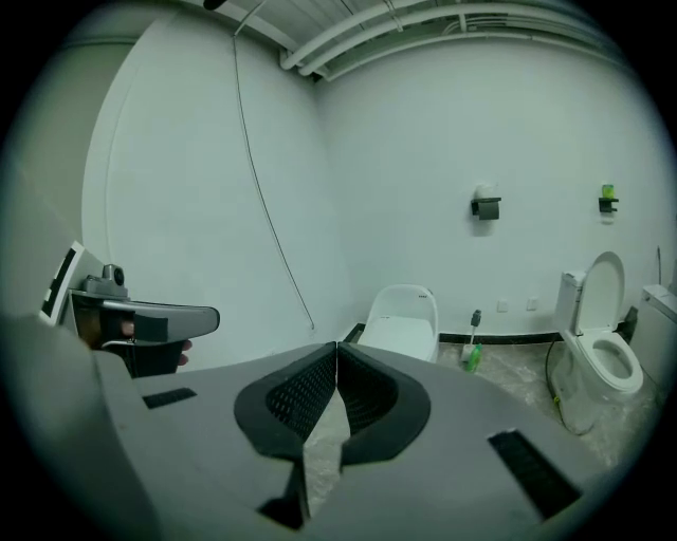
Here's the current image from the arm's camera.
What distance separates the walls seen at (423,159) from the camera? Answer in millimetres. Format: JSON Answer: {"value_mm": 866}
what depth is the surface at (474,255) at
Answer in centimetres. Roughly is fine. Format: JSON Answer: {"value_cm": 88}
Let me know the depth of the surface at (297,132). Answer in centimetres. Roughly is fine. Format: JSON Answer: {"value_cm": 91}
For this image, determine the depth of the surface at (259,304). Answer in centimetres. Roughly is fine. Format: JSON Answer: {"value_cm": 71}
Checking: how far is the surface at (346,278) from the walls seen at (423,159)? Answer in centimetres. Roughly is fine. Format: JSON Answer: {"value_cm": 108}
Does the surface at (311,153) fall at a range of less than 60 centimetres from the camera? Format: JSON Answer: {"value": false}
